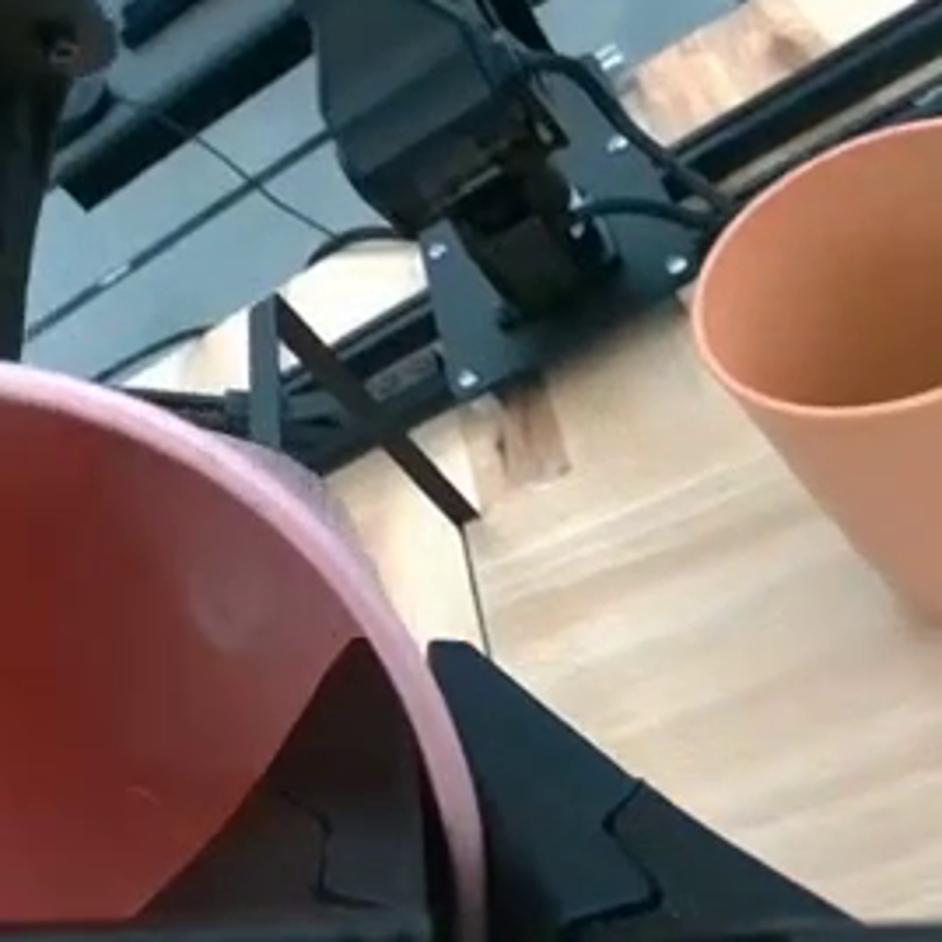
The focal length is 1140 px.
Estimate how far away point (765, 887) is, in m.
0.063
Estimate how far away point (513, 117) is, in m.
0.456
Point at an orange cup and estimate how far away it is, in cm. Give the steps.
Position in the image: (908, 274)
Endpoints: (902, 128), (910, 600)
Size in pixels = sqrt((910 - 902)^2 + (600 - 128)^2) = 472 px
Real size: about 12.5 cm
Distance from the camera = focal length * real size / size in pixels = 1140 * 12.5 / 472 = 30.2 cm
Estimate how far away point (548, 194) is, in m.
0.493
